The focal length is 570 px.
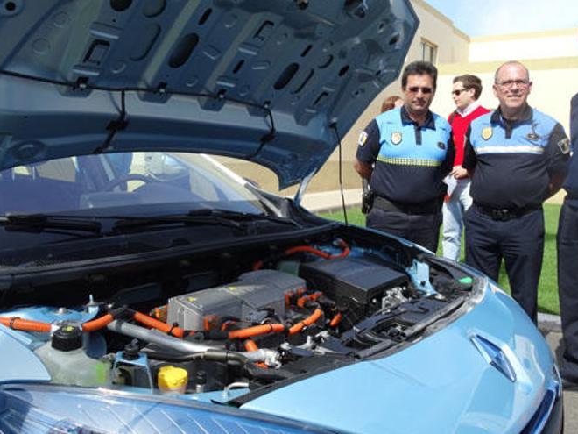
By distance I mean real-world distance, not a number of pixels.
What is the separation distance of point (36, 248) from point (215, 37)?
106cm

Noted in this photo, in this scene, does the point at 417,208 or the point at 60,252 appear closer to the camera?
the point at 60,252

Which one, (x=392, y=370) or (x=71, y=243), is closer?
(x=392, y=370)

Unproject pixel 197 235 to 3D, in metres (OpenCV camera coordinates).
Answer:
(-0.39, 0.08, 2.46)

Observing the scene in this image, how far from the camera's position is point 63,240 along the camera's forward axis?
2.14 meters

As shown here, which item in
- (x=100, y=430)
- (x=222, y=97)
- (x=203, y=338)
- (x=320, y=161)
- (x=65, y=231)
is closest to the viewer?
(x=100, y=430)

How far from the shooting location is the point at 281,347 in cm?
178

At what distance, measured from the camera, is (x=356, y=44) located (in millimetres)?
2686

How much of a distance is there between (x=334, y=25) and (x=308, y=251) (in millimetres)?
1038

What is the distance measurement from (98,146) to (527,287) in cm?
260

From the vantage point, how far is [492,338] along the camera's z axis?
191 centimetres

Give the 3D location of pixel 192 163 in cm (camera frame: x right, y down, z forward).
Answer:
(-52, -29, 307)

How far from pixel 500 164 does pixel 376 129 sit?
2.90 ft

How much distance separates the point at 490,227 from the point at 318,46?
166 cm

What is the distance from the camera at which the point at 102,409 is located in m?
1.29

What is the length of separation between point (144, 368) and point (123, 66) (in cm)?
118

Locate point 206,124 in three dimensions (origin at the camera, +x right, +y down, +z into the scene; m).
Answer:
(-0.38, -0.43, 2.64)

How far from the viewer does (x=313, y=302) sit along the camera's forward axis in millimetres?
2249

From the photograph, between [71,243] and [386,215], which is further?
[386,215]

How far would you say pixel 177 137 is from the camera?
2631mm

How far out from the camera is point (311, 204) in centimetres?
1094

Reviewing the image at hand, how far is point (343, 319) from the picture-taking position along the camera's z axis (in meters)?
2.27

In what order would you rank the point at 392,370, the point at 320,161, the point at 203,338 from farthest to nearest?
the point at 320,161 > the point at 203,338 > the point at 392,370
